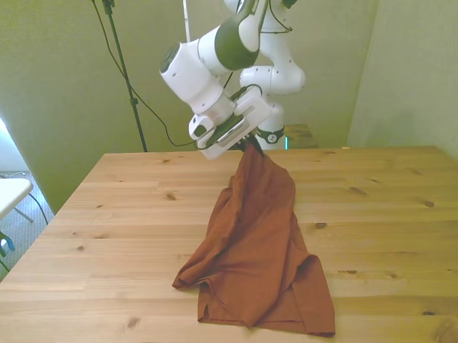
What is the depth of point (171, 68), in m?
0.563
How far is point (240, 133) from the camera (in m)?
0.694
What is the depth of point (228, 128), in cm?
68.4
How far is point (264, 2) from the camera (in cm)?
63.6
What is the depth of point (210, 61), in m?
0.601
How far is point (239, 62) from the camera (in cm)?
57.2
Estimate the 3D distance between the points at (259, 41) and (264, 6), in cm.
11.1
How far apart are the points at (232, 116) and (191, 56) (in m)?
0.159
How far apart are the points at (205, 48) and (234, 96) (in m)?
0.121
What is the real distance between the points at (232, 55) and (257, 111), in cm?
15.2
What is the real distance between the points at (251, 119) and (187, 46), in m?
0.215
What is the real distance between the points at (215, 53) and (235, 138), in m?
0.204
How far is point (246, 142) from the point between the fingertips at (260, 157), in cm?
6.6
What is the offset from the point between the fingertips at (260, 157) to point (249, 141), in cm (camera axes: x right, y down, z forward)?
-3.4, -3.9, -4.8
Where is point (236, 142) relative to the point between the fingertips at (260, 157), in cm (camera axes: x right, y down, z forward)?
-6.7, -3.5, -5.2
